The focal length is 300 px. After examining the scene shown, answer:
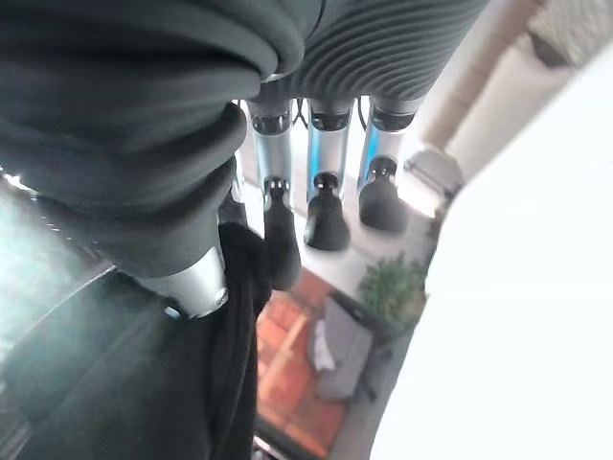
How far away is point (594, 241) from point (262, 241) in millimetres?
782

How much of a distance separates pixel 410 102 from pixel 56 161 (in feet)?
0.355

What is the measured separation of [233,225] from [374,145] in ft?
0.243

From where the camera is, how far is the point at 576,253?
2.077ft

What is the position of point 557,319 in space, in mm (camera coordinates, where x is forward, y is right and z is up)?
(593, 525, -153)

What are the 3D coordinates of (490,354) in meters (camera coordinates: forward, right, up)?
(0.728, 0.480, -0.270)

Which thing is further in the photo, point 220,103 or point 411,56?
point 411,56

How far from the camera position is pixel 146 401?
79mm

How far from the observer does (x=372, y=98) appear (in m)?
0.116

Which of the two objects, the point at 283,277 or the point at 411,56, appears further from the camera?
the point at 283,277

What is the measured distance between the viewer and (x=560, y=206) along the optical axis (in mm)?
752

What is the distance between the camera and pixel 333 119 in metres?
0.131

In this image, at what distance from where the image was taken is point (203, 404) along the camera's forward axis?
84mm

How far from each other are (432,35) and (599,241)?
77.3cm

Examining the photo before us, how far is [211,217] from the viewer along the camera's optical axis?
0.069m

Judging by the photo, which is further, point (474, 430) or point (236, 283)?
point (474, 430)

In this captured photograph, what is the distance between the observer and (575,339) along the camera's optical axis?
0.534 m

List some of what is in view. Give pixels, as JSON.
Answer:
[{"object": "black cloth", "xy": [240, 288]}]
